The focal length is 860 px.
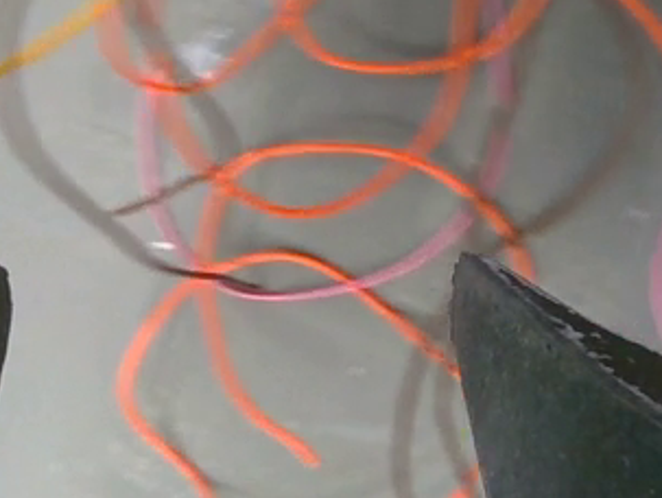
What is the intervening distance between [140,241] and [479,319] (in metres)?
0.134

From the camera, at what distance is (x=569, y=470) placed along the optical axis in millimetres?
102

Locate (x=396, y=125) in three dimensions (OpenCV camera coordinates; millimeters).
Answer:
(15, -29, 203)

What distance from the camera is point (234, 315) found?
0.240 meters

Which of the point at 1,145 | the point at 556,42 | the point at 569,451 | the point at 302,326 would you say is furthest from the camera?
the point at 1,145

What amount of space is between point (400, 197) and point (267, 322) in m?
0.054

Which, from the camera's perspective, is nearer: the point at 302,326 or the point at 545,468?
the point at 545,468

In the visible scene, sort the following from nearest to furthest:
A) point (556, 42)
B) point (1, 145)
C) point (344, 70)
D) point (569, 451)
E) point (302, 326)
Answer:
point (569, 451)
point (556, 42)
point (344, 70)
point (302, 326)
point (1, 145)

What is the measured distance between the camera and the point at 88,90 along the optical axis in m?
0.235

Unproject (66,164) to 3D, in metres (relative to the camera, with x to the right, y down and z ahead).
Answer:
(-0.078, -0.025, 0.246)

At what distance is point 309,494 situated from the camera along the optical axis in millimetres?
249

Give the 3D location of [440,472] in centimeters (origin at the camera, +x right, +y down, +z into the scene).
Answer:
(2.7, 5.7, 23.0)

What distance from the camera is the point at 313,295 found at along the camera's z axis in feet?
0.746

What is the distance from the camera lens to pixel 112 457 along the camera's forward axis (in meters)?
0.276

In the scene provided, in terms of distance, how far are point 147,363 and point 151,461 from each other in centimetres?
3.4

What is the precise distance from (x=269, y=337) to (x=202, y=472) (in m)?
0.055

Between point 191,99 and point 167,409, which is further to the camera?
point 167,409

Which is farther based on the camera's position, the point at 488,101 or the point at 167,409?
the point at 167,409

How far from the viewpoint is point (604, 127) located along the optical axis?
186 millimetres

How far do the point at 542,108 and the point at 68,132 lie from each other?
0.133 m

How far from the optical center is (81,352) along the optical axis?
0.268 meters

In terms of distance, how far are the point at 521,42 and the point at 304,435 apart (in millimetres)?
122

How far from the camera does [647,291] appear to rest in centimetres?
19.4
